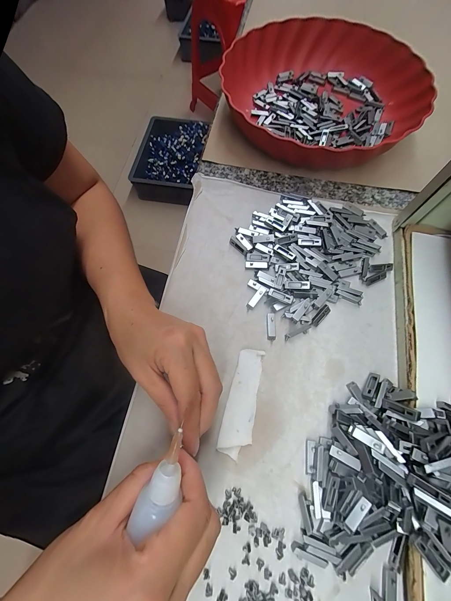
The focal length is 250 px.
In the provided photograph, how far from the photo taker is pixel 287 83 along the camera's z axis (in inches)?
14.16

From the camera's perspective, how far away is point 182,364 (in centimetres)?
16.6

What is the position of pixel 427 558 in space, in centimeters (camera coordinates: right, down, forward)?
(13.3, 16.9, 16.2)

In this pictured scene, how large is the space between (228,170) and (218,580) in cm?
38.5

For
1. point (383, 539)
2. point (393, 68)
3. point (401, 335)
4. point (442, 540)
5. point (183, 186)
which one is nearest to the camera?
point (442, 540)

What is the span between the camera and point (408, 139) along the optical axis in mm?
276

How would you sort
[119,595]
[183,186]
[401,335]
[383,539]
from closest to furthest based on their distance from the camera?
[119,595] < [383,539] < [401,335] < [183,186]

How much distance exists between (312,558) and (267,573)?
0.03 metres

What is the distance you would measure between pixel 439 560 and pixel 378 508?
3.8cm

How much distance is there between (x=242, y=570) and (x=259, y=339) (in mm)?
168

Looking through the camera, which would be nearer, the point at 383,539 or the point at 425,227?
the point at 383,539

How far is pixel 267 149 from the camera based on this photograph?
0.29m

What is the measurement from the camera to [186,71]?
68.03 inches

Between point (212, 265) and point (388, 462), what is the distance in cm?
22.2

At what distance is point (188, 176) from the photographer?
44.65 inches

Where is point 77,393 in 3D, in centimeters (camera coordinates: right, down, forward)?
(-16.3, 10.3, 27.1)

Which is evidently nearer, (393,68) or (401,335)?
(401,335)

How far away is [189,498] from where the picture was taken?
13.6 centimetres

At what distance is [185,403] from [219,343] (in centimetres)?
7.8

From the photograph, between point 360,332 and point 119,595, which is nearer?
point 119,595

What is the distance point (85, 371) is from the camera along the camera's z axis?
0.28 m

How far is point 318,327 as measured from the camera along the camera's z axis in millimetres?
237

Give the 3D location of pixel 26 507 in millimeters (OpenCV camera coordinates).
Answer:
(-199, 207, 247)
